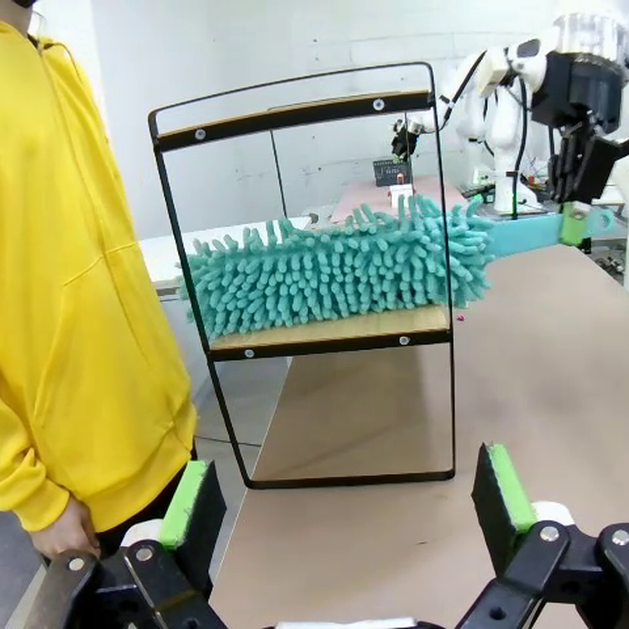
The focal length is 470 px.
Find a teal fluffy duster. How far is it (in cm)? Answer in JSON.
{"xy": [378, 262], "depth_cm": 36.5}
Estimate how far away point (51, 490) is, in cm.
47.2
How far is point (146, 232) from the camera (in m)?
2.01
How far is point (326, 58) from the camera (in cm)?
300.2
